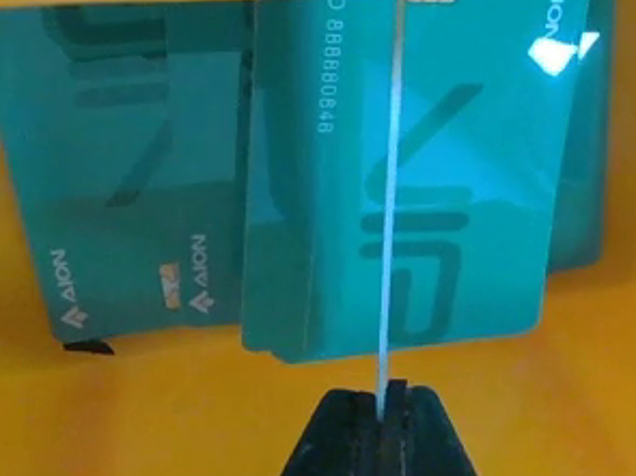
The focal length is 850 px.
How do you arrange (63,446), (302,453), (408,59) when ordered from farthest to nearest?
(63,446), (408,59), (302,453)

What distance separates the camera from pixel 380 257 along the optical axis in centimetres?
15.6

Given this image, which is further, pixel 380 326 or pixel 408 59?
pixel 380 326

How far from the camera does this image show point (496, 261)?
0.528ft

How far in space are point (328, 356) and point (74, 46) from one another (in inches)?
2.93

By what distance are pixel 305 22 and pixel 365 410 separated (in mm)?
65

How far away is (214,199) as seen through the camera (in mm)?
155

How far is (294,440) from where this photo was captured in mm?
157

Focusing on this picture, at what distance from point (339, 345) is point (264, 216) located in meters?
0.030

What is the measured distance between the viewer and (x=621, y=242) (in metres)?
0.178

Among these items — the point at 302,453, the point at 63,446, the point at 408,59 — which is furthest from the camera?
the point at 63,446

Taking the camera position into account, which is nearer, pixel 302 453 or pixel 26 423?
pixel 302 453

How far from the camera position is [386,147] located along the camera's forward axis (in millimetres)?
143

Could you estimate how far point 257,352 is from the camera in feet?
0.562

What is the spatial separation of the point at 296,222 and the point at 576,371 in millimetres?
62

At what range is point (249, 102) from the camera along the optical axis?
14.5 cm

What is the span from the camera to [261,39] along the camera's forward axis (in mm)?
134

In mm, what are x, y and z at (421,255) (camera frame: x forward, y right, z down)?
(157, 19, 3)

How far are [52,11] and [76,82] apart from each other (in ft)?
0.041

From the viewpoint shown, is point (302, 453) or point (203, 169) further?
point (203, 169)

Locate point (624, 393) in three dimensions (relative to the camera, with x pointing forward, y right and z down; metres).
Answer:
(0.160, 0.058, 0.029)

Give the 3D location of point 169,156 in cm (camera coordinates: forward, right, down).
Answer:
(14.9, -2.6, -1.5)

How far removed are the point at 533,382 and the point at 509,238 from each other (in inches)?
1.12
